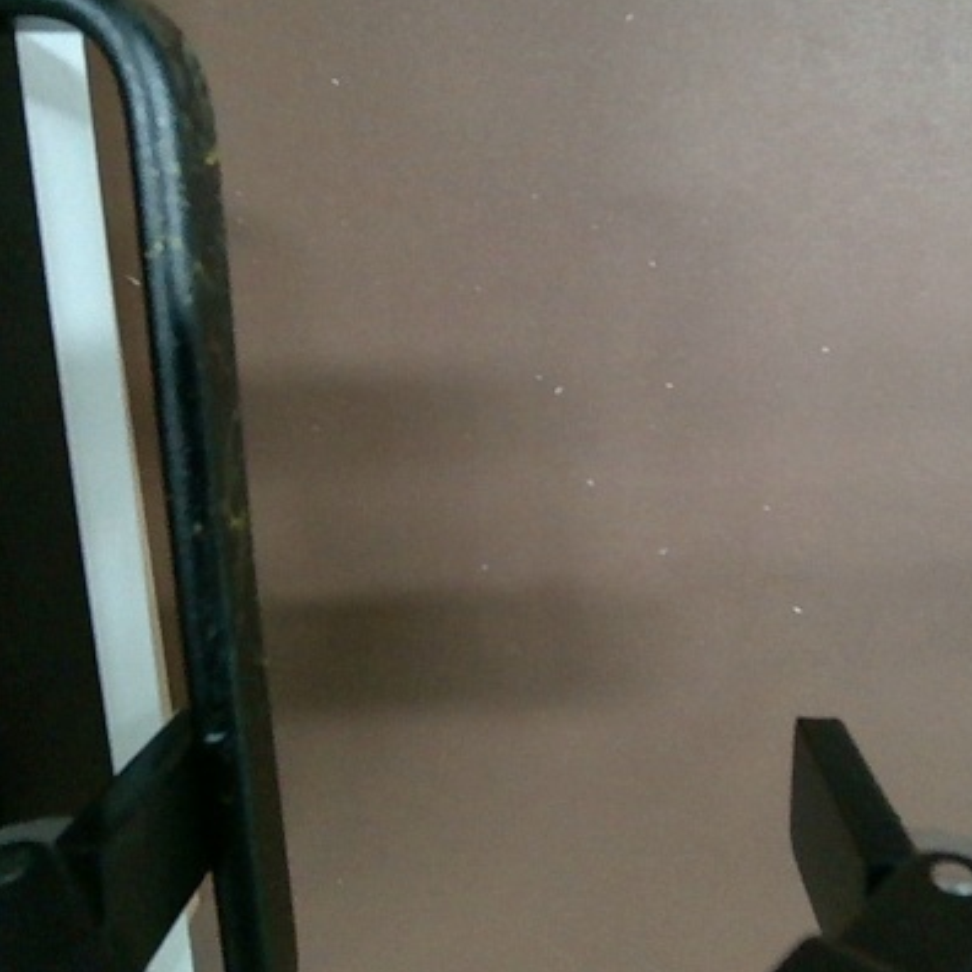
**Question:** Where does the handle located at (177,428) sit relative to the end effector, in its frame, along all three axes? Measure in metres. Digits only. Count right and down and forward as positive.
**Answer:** -0.042, -0.063, -0.033

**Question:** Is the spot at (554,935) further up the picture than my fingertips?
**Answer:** no

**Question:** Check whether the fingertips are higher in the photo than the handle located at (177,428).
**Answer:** no

